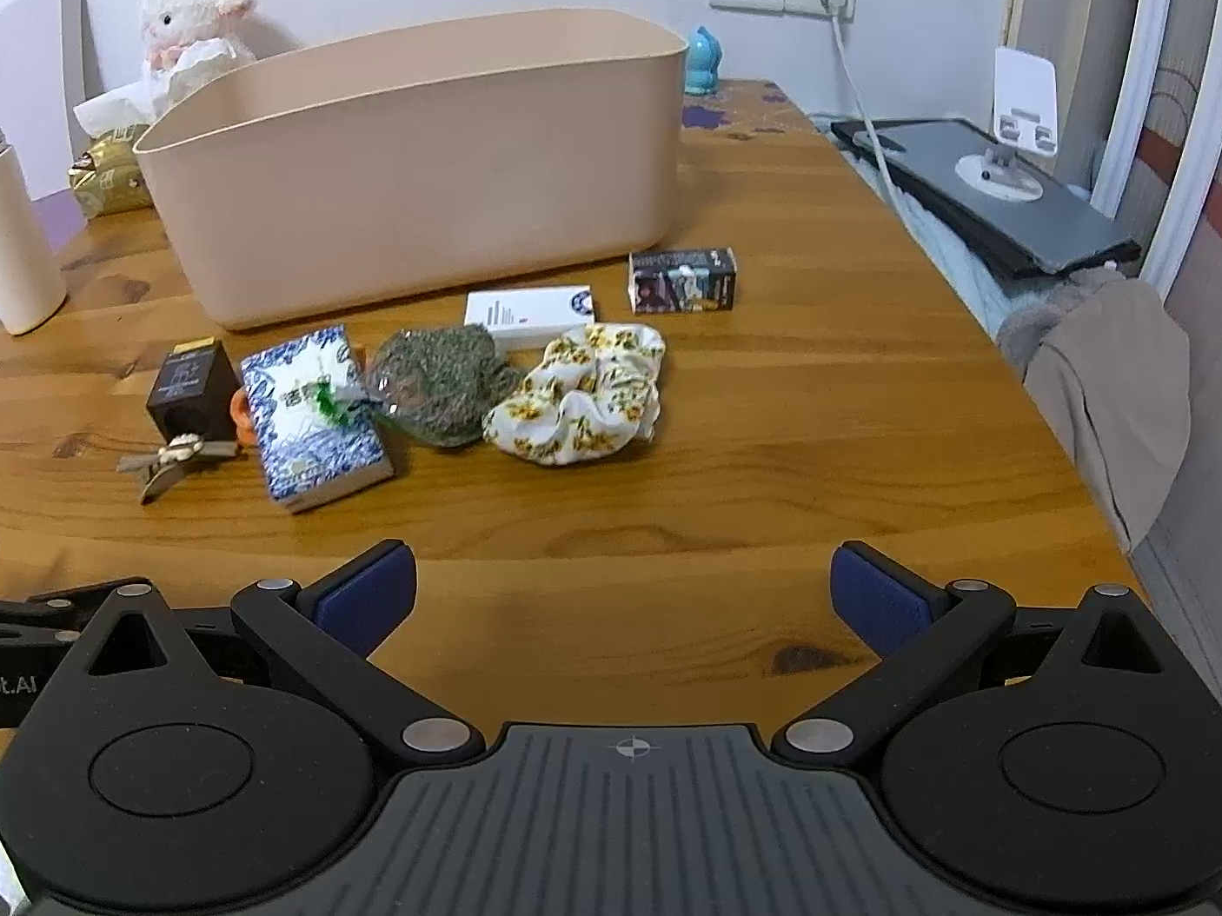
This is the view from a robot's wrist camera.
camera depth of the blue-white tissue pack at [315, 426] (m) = 0.21
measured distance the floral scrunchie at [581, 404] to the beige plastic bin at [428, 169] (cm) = 13
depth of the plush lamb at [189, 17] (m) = 0.45
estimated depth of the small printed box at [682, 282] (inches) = 12
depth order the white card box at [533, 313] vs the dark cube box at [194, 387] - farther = white card box
